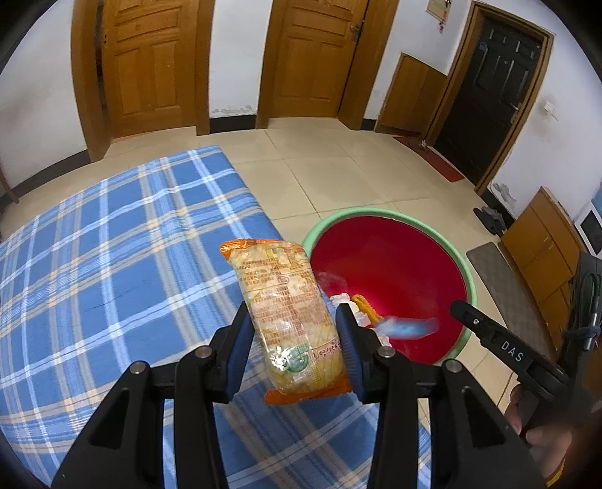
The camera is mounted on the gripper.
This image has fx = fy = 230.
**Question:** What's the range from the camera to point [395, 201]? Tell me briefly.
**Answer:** The camera sees point [395, 201] at a depth of 1300 millimeters.

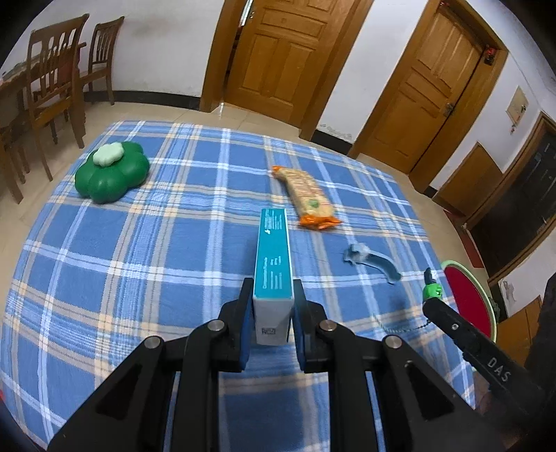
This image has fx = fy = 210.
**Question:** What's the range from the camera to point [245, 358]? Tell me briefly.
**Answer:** The camera sees point [245, 358] at a depth of 67 millimeters.

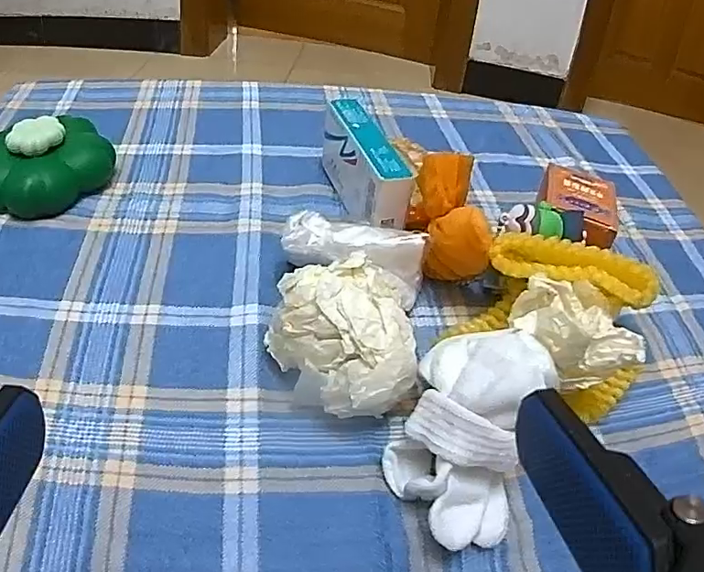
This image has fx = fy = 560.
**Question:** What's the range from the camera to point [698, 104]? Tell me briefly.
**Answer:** The camera sees point [698, 104] at a depth of 1974 millimeters.

